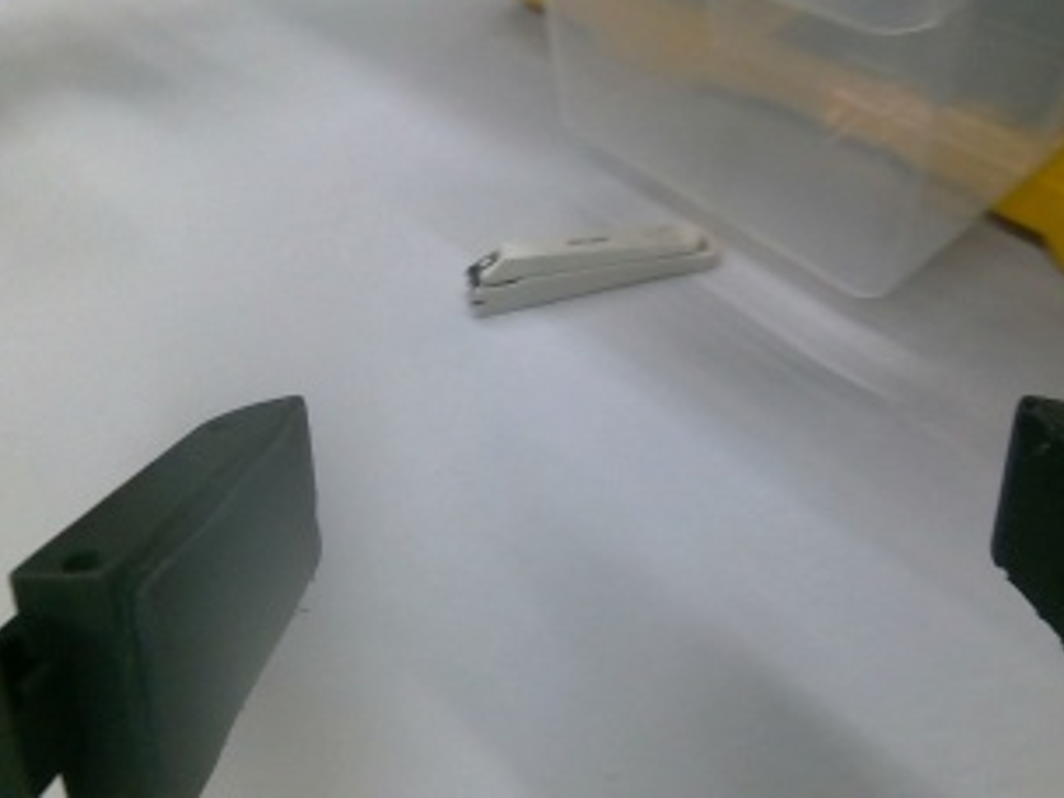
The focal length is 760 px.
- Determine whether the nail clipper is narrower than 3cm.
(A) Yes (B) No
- (A)
